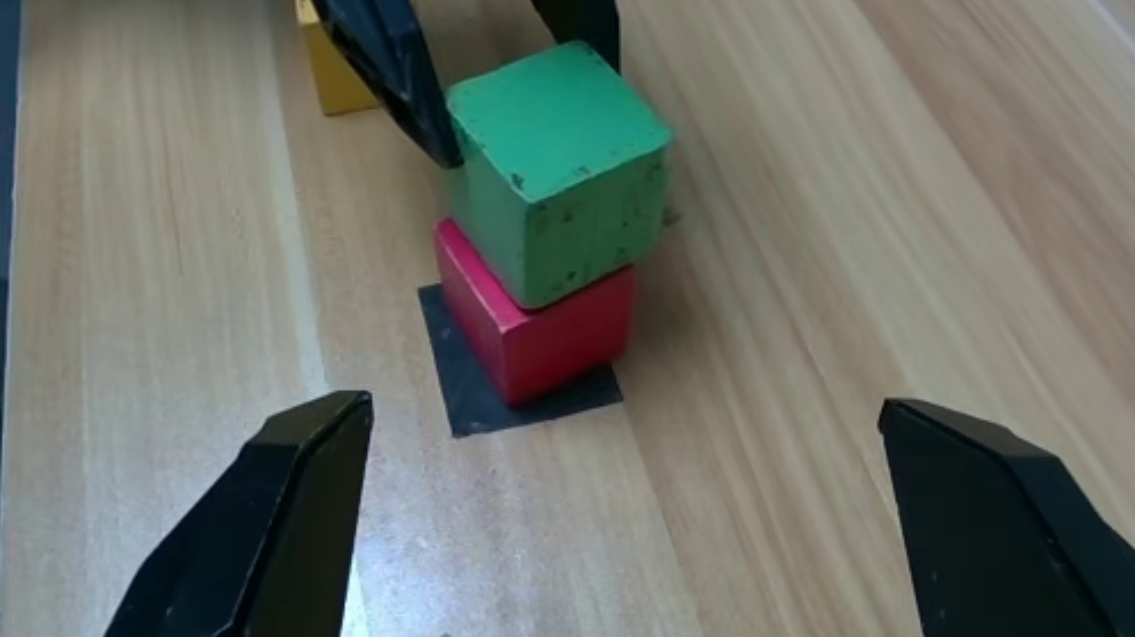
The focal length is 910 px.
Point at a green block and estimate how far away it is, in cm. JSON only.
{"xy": [556, 183], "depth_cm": 19.6}
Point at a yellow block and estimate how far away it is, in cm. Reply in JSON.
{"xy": [339, 97], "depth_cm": 31.5}
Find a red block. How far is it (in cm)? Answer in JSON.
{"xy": [530, 350], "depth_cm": 23.6}
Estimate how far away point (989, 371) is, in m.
0.26
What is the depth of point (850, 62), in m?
0.33
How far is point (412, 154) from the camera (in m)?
0.31
